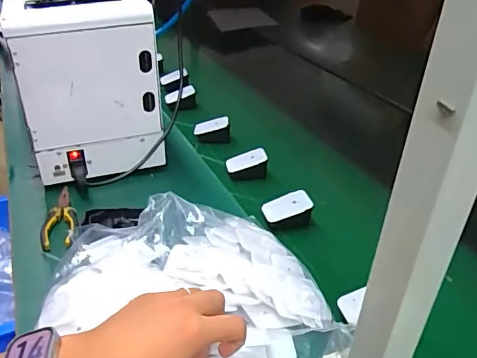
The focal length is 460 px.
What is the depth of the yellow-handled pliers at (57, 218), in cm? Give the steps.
Opposite edges: (67, 187), (46, 253)
Actual span across the line of sight ≈ 10.3 cm
Apparent span = √((67 - 46)² + (253 - 187)²) = 69 px
Distance = focal length × actual span / apparent span = 460 × 10.3 / 69 = 68.7 cm
